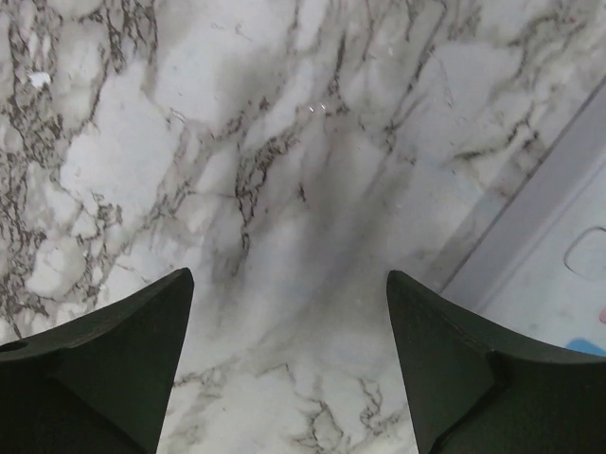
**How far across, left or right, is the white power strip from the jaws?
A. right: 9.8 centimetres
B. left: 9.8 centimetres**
A. right: 9.8 centimetres

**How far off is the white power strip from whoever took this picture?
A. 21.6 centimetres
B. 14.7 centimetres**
B. 14.7 centimetres

